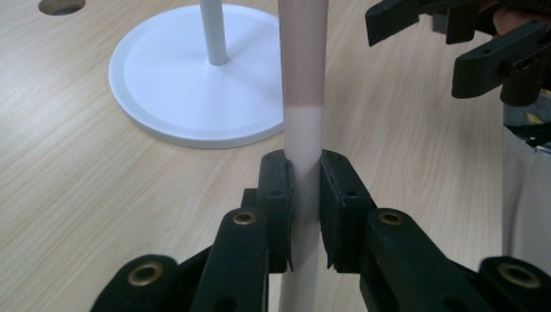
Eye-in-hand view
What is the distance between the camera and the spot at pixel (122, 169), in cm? 22.7 centimeters
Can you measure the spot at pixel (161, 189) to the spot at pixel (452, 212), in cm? 23.7 centimeters
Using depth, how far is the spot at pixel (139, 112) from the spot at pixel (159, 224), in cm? 10.2 centimeters
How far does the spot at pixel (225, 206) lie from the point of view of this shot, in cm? 21.8 centimeters
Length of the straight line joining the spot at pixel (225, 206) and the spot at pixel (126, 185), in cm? 8.0 centimeters
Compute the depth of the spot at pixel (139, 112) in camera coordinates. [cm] 24.6 centimeters
